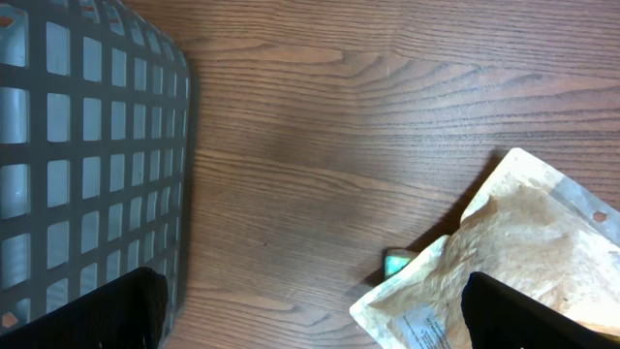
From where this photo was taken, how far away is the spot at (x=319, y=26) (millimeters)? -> Looks like 319 mm.
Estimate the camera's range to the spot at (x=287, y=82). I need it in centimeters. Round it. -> About 33 cm from the camera.
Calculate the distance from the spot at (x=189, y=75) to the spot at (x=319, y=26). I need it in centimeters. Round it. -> Estimated: 14 cm.
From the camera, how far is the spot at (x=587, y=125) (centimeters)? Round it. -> 29 cm or so.
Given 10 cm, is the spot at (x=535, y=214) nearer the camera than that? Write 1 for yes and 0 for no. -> 0
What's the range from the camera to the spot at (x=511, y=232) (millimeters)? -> 246 mm.
